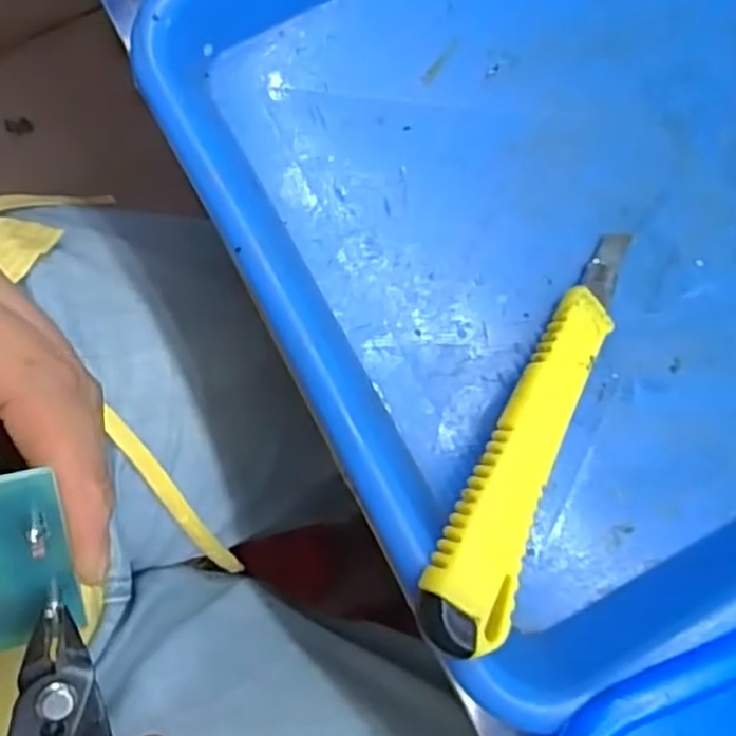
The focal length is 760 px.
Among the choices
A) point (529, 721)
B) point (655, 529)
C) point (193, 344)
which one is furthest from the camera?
point (193, 344)

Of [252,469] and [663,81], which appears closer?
[663,81]

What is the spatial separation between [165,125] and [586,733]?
20.3 centimetres

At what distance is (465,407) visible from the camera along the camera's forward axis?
0.793 ft

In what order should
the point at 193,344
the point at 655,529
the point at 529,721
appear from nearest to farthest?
1. the point at 529,721
2. the point at 655,529
3. the point at 193,344

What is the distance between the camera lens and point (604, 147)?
25.8 centimetres

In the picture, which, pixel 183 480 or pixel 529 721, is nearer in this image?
pixel 529 721

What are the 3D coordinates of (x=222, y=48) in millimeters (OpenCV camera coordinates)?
(-49, -107, 247)

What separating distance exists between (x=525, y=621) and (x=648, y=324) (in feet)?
0.330

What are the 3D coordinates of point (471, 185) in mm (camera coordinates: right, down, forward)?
(34, -61, 253)

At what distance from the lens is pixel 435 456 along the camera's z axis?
239 millimetres

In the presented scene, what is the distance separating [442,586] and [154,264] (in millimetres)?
244

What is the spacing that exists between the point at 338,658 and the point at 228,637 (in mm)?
54

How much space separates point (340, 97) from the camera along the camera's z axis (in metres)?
0.254

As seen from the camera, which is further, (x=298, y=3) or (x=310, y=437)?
(x=310, y=437)

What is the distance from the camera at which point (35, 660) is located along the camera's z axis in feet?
0.476

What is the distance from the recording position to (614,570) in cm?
23.9

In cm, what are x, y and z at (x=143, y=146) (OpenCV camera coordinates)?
(-31.0, -30.6, 101.3)

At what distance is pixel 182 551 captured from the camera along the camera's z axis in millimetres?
403

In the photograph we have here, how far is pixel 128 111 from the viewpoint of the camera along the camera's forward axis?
39.49 inches

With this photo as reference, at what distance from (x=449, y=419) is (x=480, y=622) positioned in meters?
0.064

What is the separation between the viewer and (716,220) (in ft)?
0.841

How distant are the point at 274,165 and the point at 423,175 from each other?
1.97 inches
